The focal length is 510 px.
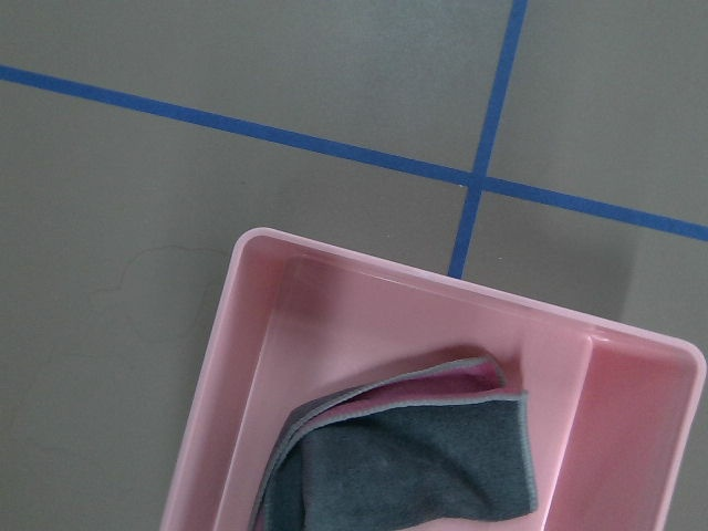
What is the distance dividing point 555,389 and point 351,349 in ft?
0.48

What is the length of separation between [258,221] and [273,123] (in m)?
0.07

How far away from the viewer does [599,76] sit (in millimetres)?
360

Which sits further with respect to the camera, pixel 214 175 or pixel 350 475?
pixel 214 175

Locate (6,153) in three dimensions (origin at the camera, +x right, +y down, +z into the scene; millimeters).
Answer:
(-255, -81, 372)

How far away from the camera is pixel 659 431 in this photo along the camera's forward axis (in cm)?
27.1

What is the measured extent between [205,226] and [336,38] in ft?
0.54

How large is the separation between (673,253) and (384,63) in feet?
0.80

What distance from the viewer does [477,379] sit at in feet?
1.16

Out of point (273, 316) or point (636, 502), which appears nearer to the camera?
point (636, 502)

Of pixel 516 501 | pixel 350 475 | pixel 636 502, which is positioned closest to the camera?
pixel 636 502

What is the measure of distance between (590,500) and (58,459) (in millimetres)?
367

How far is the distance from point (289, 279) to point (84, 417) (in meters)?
0.18

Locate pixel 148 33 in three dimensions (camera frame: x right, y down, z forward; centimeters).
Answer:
(-14.9, -16.6, 36.8)

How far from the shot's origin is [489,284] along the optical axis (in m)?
0.36

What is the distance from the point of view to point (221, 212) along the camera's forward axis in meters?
0.37

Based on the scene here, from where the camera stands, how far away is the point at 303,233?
0.36 m

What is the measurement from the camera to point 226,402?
1.019 ft

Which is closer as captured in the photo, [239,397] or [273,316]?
[239,397]

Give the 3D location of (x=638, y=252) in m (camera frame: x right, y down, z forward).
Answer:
(0.199, -0.008, 0.359)

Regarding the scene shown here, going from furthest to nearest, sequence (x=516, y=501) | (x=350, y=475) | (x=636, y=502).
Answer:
(x=516, y=501) → (x=350, y=475) → (x=636, y=502)

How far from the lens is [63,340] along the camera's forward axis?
0.37 m

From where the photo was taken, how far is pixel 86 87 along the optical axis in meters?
0.37
